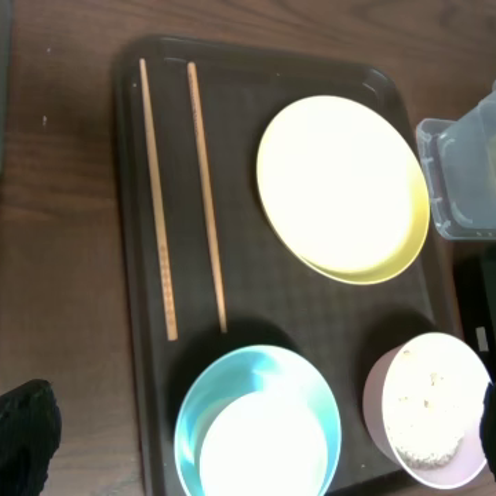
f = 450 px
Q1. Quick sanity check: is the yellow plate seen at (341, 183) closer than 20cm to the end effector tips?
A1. No

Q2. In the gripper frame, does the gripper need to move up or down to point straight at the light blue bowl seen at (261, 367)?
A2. Down

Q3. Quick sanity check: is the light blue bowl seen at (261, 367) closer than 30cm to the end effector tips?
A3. Yes

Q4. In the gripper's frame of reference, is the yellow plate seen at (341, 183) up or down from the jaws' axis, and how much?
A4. Down: 6.2cm

